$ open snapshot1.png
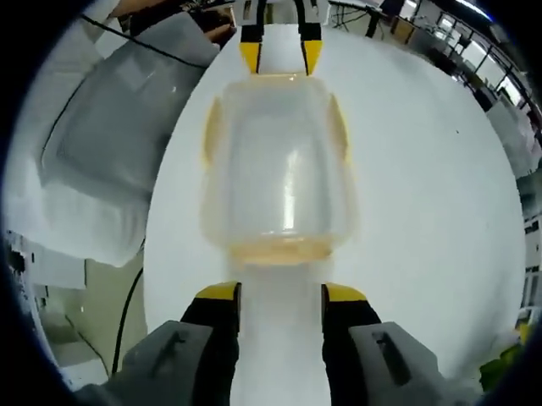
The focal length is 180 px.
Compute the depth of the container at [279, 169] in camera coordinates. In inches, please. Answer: 7.9 in
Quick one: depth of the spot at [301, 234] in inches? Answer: 7.0 in
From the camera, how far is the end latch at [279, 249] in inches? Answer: 6.9 in
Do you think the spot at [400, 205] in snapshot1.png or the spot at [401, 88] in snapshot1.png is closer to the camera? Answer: The spot at [400, 205] in snapshot1.png
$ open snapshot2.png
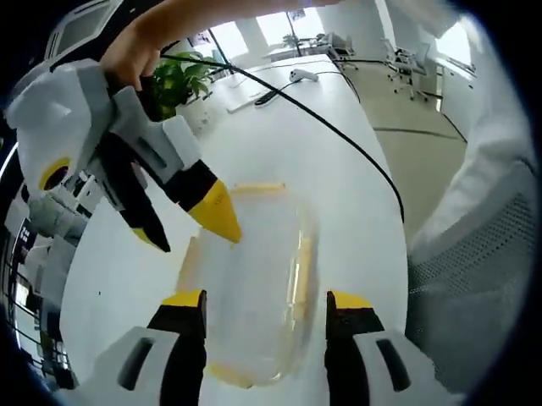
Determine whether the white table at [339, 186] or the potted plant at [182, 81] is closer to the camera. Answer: The white table
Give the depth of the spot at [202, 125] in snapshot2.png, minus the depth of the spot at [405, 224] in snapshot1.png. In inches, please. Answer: 13.3 in
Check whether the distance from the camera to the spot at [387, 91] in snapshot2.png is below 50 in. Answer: No
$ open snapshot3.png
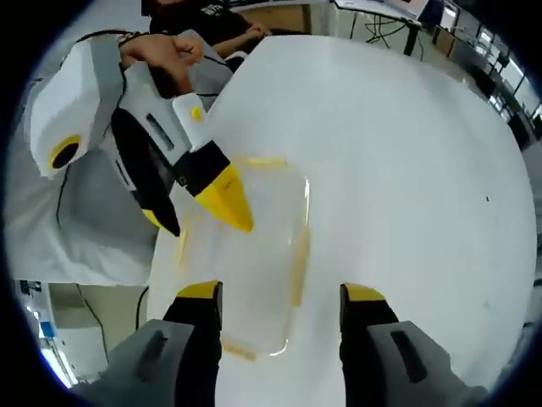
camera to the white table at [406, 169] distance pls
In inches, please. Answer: 8.2 in
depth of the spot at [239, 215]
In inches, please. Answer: 4.4 in
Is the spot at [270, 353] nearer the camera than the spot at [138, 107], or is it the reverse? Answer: The spot at [138, 107]
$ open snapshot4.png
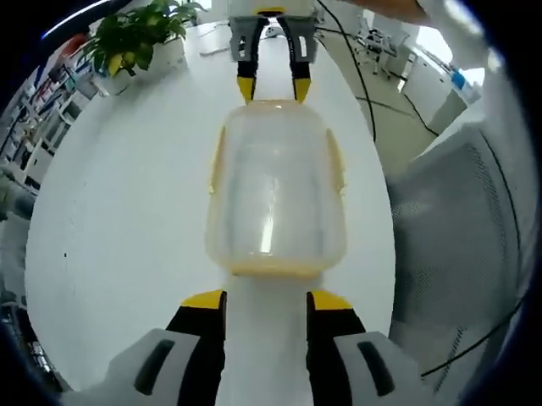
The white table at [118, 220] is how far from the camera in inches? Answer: 8.2 in
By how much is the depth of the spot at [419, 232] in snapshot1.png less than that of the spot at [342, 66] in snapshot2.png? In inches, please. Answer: 106.9 in
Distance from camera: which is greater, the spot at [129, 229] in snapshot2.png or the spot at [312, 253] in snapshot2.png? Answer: The spot at [129, 229] in snapshot2.png
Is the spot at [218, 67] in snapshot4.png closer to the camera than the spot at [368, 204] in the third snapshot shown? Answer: No
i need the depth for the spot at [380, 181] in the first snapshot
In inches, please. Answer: 7.6 in
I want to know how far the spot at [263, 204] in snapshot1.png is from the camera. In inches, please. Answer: 7.5 in
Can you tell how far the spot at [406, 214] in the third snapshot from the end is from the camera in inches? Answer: 36.6 in
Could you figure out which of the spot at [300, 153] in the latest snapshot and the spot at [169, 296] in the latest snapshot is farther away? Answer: The spot at [300, 153] in the latest snapshot
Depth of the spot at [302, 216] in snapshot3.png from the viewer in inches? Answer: 8.3 in
